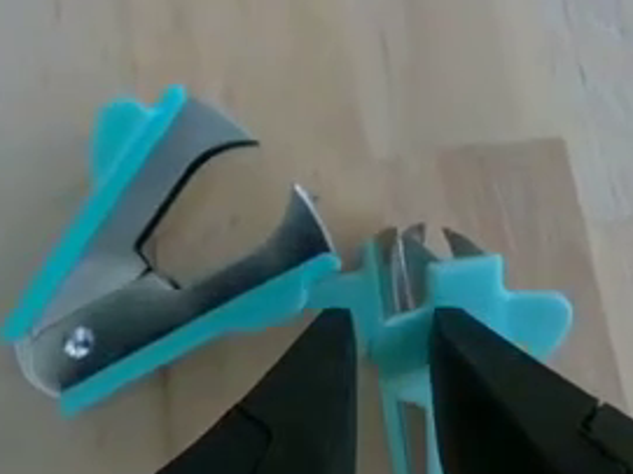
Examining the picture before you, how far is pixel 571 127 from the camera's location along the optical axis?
16.3 centimetres

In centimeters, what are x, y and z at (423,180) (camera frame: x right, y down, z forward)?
(2.2, -1.1, 15.5)

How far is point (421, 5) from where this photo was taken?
6.42 inches

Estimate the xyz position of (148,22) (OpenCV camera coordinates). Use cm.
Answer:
(-3.4, -4.3, 15.3)

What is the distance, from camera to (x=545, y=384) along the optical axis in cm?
7.9

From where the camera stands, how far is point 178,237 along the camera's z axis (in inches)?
5.72

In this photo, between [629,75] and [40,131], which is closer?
[40,131]

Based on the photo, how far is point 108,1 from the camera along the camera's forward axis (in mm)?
152

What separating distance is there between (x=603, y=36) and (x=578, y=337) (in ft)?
0.224

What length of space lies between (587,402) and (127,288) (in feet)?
0.276

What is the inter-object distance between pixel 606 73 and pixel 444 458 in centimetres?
10.7

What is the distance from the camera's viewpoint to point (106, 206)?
13.3 cm

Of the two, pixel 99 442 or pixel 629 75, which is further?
pixel 629 75

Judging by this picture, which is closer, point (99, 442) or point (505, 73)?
point (99, 442)

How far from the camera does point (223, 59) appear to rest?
154mm

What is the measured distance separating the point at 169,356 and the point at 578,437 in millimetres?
80

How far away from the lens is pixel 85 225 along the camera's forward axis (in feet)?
0.439

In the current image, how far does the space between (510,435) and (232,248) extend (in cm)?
8.3

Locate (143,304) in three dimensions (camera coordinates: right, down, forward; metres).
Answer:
(-0.030, 0.012, 0.133)

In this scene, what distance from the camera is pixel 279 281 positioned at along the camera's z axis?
13.4cm

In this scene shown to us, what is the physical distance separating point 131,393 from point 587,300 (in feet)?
0.301
